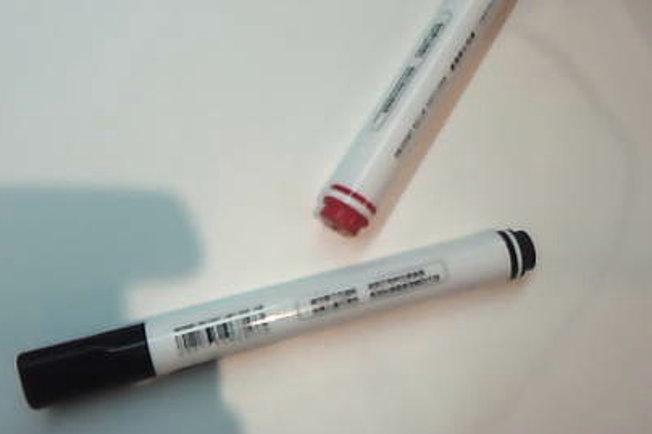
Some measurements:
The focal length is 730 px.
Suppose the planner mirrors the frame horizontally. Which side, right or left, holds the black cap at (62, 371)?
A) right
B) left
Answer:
A
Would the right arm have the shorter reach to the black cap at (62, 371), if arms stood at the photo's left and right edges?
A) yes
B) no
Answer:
B
